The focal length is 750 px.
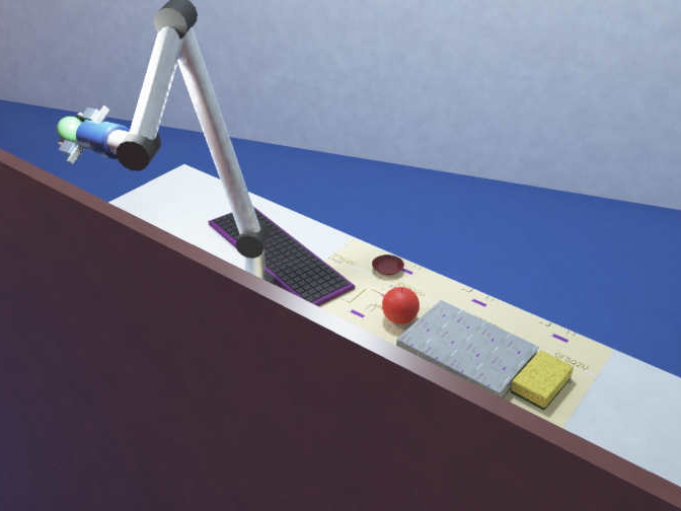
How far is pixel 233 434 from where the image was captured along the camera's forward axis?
94.4 centimetres

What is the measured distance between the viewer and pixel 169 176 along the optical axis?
2112mm

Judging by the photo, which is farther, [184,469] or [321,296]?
[321,296]

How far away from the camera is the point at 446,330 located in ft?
5.039

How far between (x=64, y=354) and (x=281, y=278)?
62.0 centimetres

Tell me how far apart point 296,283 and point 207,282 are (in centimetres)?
88.3

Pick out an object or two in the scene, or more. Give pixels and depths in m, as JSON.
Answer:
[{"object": "ball", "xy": [68, 128], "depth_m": 1.489}, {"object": "bowl", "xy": [387, 264], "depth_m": 1.771}, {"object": "sponge", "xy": [541, 379], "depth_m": 1.417}, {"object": "book", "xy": [468, 347], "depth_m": 1.493}]

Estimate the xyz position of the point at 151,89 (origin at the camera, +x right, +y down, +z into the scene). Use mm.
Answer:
(-330, -290, 1323)

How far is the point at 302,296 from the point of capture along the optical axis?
65.00 inches

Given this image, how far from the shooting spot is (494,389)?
1.398 m

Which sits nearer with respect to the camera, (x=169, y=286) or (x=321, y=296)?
(x=169, y=286)

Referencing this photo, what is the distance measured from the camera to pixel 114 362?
106.4 centimetres

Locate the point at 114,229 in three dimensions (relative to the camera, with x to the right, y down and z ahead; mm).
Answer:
(-264, -30, 884)

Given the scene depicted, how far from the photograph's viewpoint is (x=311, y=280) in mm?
1698

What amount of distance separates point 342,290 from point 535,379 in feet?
1.571

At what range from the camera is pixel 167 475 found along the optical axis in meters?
1.140

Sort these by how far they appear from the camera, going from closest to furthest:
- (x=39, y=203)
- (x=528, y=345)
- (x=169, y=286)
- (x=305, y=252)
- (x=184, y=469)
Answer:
(x=169, y=286) → (x=39, y=203) → (x=184, y=469) → (x=528, y=345) → (x=305, y=252)

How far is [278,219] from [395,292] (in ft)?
1.605
